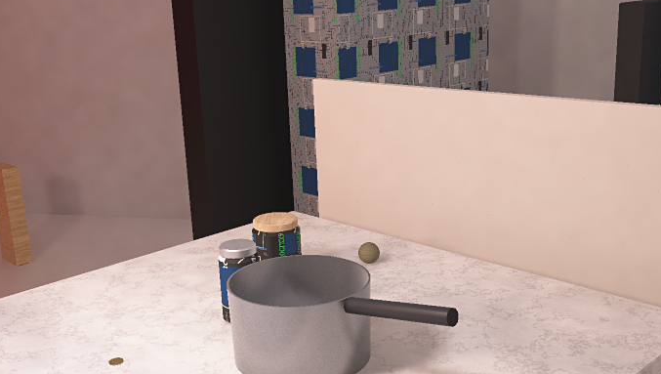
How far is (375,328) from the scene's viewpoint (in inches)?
47.01

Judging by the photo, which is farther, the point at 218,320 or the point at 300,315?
the point at 218,320

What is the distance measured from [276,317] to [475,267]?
544 millimetres

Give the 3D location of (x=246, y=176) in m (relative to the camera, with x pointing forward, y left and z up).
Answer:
(2.778, 0.296, 0.038)

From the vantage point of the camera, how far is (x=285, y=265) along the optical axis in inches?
46.65

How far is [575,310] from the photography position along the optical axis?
4.046ft

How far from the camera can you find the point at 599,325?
1.175 m

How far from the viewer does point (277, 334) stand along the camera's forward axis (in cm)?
100.8

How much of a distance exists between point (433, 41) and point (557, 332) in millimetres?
1858

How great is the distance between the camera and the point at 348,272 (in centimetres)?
116.0

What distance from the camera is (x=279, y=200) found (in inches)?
114.39

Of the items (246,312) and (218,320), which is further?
(218,320)

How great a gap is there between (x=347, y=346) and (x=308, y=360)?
0.057 meters

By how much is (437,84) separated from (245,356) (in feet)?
6.663

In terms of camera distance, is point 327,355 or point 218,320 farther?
point 218,320

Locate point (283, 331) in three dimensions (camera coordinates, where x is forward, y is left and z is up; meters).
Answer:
(1.005, 0.060, -0.185)

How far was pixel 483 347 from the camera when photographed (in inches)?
44.14
